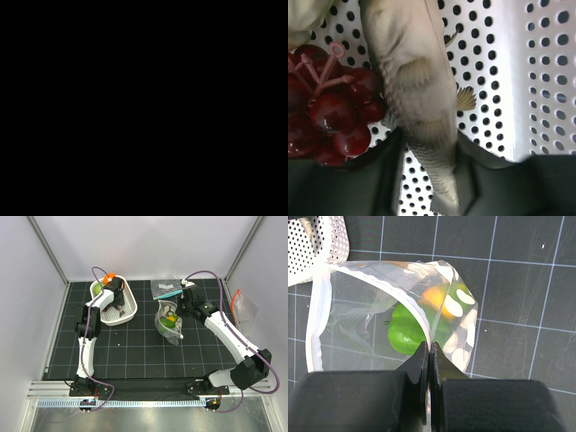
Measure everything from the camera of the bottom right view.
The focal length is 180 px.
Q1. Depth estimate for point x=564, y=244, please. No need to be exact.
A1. About 11 inches.

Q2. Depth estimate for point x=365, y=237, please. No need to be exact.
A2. About 14 inches.

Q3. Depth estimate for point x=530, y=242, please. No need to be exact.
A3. About 12 inches.

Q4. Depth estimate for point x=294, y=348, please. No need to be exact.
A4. About 17 inches.

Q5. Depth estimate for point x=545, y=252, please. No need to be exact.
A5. About 12 inches.

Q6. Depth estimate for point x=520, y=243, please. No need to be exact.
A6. About 12 inches.

